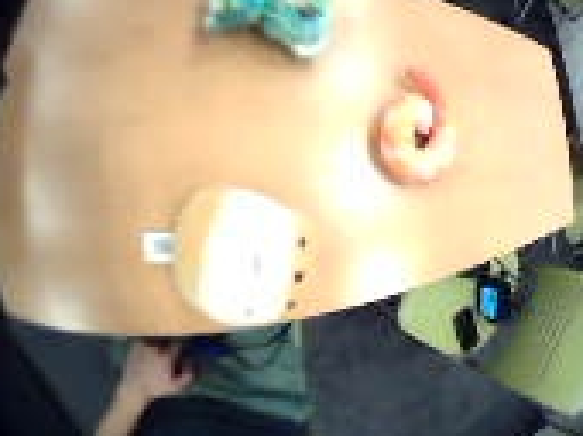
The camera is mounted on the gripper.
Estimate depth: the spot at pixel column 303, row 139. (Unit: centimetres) Around 29.2 centimetres.
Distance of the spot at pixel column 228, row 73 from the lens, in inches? It's about 10.8 inches away.
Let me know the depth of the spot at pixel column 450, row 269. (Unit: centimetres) 33.5 centimetres or so.
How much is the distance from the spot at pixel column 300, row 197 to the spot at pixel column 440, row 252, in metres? Just about 0.218 metres.
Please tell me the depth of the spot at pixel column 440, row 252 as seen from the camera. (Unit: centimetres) About 33.0 centimetres from the camera.
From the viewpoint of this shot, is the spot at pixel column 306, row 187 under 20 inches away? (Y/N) Y
